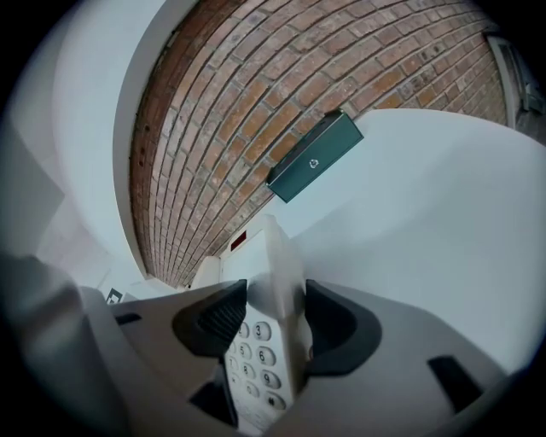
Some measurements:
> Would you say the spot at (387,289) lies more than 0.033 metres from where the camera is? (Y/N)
Y
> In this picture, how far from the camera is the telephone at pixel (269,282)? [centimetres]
about 9 centimetres
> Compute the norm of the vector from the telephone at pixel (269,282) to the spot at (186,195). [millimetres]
about 644 millimetres
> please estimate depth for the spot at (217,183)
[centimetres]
about 49 centimetres
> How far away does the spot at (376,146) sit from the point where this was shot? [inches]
about 7 inches
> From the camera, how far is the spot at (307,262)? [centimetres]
about 18 centimetres
